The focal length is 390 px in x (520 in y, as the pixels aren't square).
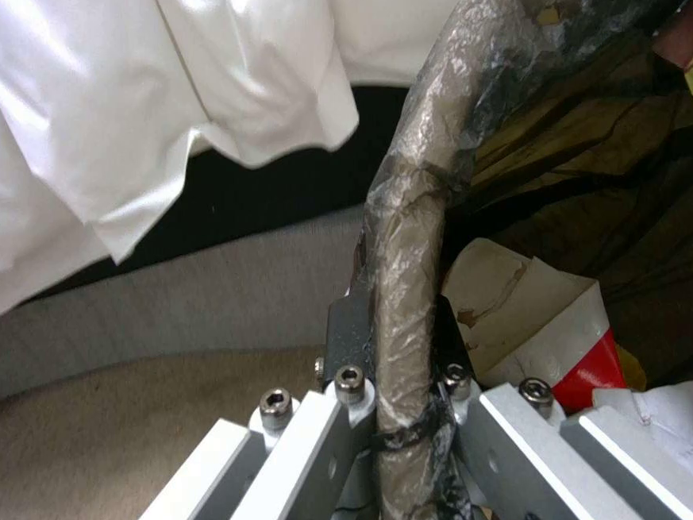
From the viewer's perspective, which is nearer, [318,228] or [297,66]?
[297,66]

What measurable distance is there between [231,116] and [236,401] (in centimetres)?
33.0

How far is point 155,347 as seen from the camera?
60.7cm

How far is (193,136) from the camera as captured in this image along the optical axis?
33.7 cm

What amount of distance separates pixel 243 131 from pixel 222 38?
71 mm

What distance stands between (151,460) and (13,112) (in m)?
0.379

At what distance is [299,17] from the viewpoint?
0.840 ft

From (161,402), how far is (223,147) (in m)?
0.357

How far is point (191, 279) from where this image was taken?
1.747 ft

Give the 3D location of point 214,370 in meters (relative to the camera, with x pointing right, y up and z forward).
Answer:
(-0.200, -0.126, 0.592)

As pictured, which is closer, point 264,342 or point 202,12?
point 202,12

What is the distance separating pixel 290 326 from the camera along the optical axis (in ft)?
1.873

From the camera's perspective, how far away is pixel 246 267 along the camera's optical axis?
20.31 inches

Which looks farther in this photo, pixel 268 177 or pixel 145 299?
pixel 145 299

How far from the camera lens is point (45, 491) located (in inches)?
20.38

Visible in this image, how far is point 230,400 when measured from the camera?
21.89 inches

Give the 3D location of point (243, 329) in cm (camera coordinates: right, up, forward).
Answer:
(-15.3, -7.8, 57.9)

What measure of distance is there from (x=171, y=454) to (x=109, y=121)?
363 millimetres

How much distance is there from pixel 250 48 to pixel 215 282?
308 millimetres

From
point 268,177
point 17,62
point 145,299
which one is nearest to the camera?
point 17,62

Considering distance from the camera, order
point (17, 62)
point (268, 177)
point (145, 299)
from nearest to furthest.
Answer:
point (17, 62) < point (268, 177) < point (145, 299)

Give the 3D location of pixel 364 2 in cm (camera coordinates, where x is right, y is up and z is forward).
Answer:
(1.2, 12.8, 25.4)

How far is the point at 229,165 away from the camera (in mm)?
413
